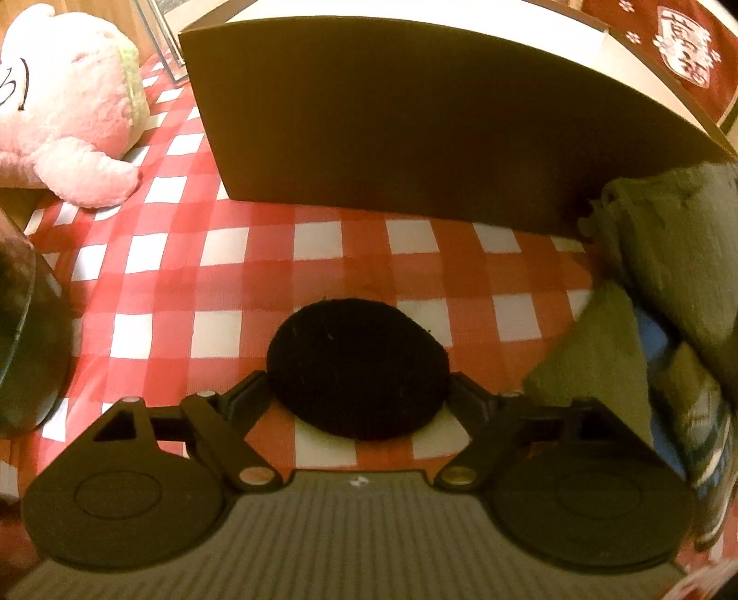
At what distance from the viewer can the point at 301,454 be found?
0.141 meters

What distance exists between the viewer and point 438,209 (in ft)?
0.651

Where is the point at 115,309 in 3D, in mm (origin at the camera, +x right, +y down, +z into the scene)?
(-146, 10, 170)

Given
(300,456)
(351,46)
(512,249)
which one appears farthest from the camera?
(512,249)

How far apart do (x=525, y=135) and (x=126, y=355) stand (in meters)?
0.238

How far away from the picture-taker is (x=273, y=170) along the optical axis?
183 mm

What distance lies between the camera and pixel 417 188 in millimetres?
185

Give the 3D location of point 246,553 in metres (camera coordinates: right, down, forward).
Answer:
(-0.017, 0.040, 0.040)

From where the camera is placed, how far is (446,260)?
0.627ft

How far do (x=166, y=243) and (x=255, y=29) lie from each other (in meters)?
0.139

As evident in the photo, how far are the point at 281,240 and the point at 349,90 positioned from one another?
0.094 metres

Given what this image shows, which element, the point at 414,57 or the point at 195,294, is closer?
the point at 414,57

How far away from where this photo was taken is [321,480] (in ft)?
0.194

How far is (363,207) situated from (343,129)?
58 millimetres

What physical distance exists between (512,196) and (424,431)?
136 mm

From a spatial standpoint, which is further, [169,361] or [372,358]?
[169,361]

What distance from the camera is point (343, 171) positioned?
0.592 ft

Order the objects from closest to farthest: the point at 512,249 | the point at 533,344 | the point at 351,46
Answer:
the point at 351,46 < the point at 533,344 < the point at 512,249

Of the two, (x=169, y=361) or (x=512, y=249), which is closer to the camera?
(x=169, y=361)

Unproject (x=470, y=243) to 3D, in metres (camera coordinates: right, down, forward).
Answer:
(0.067, -0.030, 0.197)

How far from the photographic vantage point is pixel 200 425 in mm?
76

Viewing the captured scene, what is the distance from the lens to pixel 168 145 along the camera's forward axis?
238mm

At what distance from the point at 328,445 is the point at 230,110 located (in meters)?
0.167
